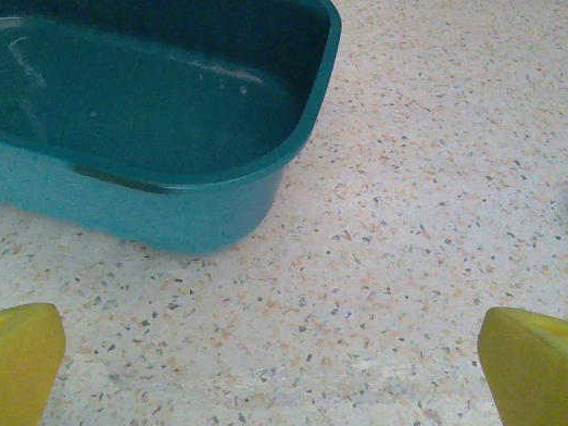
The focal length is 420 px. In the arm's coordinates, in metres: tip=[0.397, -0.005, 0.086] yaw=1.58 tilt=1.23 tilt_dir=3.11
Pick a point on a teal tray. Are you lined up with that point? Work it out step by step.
Teal tray: pixel (125, 87)
Where the gripper would land if it went straight down: (245, 417)
Offset right in the picture ≈ -0.080 m
Offset up in the picture ≈ 0.173 m
Picture right, in the arm's axes = (cos(yaw), sin(yaw)) = (cos(1.58), sin(1.58)) = (-0.009, 1.000)
Picture up, in the arm's axes = (-sin(yaw), cos(yaw)) = (-1.000, -0.009)
Move = offset right × picture right + offset up × picture up = -0.080 × (-0.009, 1.000) + 0.173 × (-1.000, -0.009) = (-0.172, -0.082) m
Target = tip + move = (0.397, -0.005) + (-0.172, -0.082) = (0.225, -0.087) m
Length of the move = √((-0.172)² + (-0.082)²) = 0.191 m
Lined up (within 0.02 m)? 0.191 ≥ 0.02, so no
